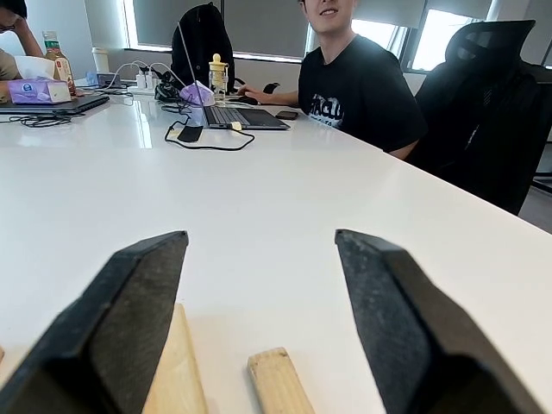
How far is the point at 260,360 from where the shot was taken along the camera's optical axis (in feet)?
0.504

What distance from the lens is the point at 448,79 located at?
0.962 m

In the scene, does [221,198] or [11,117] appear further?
[11,117]

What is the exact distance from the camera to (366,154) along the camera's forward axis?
62.6 centimetres

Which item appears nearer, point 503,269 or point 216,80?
point 503,269

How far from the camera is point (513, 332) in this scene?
19.9 cm

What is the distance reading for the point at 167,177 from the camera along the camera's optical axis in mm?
404

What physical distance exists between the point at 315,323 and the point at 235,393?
0.075 metres

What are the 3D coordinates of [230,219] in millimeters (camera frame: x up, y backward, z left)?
(3, -312, 47)

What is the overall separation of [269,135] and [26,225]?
56.3 cm

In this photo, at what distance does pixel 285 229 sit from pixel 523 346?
21.9cm

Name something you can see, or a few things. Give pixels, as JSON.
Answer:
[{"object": "laptop", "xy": [234, 117]}]

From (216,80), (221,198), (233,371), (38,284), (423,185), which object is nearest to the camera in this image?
(233,371)

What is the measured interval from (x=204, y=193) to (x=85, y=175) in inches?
7.19

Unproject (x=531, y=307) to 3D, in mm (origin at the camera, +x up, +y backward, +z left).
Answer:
(-74, -224, -227)

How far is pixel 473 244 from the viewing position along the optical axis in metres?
0.307

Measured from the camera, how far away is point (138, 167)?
43.0 centimetres

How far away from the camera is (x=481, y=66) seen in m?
0.865
